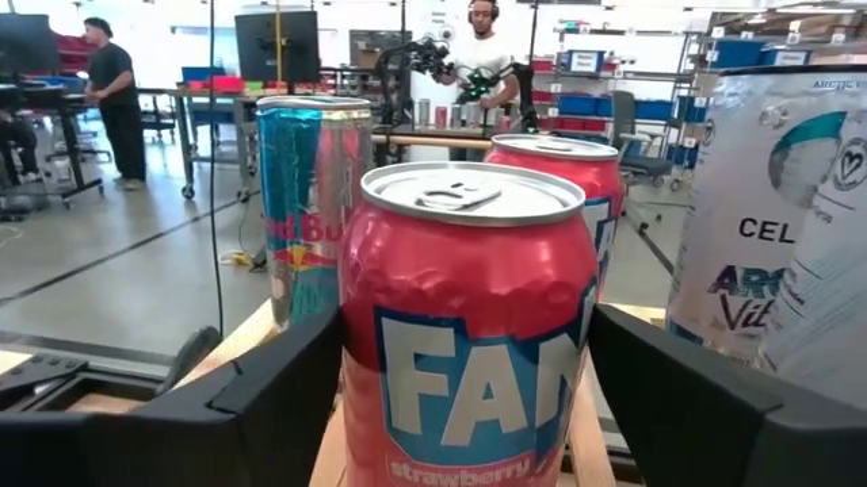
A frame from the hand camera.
1. Choose false or true: the red can @ (x=468, y=257) is to the right of the white can @ (x=780, y=106).
[A] false
[B] true
A
2. A curtain drawn across the picture starting from the left side would cover which first, the red can @ (x=468, y=257) or the white can @ (x=780, y=106)?
[A] the white can
[B] the red can
B
